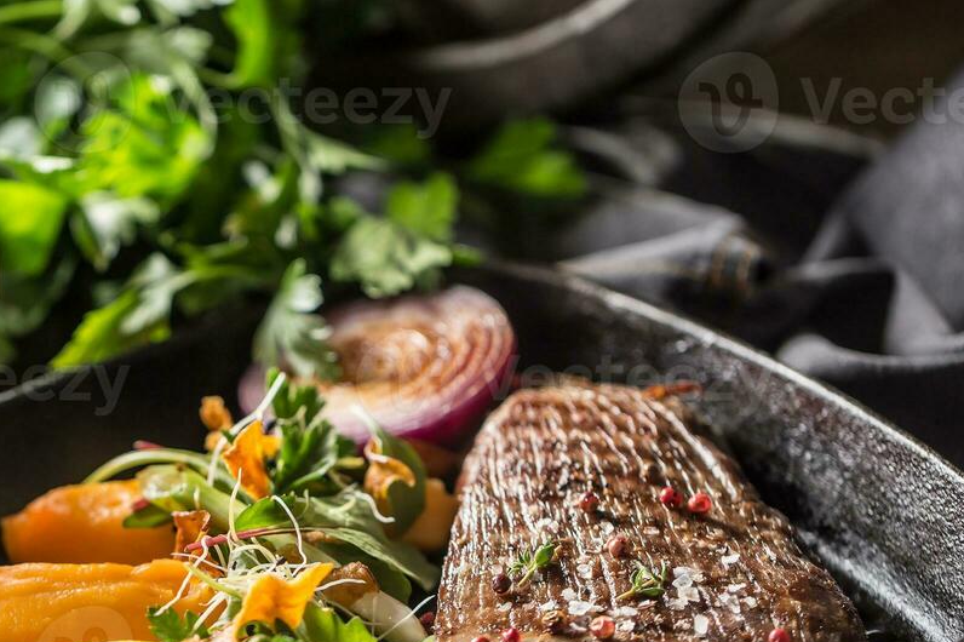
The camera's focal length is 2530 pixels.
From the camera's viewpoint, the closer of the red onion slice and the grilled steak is the grilled steak.
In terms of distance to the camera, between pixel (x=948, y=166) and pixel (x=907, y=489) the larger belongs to pixel (x=948, y=166).
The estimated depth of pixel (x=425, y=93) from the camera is 30.0 in.
